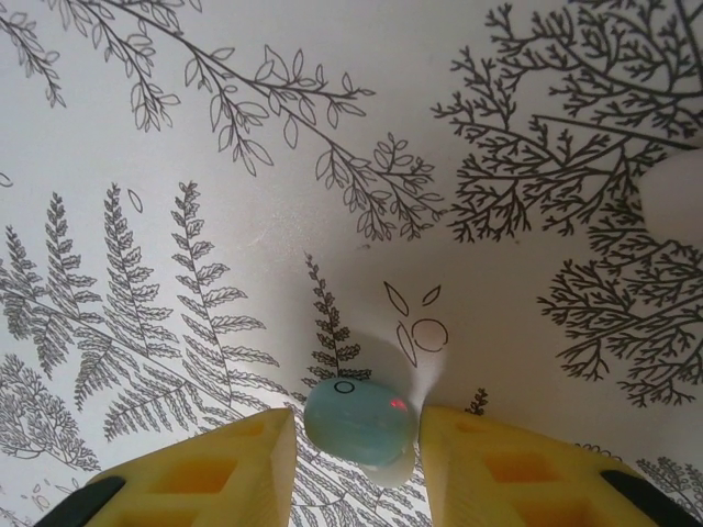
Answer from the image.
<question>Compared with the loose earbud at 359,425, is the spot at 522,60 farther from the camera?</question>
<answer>No.</answer>
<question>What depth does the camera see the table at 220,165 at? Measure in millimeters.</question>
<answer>83 millimeters.</answer>
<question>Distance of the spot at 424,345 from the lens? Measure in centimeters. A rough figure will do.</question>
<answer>8 centimeters.</answer>
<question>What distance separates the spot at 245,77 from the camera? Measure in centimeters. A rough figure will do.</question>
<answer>7 centimeters.</answer>
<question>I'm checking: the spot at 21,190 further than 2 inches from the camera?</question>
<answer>Yes.</answer>
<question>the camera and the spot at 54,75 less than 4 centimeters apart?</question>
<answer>No.</answer>
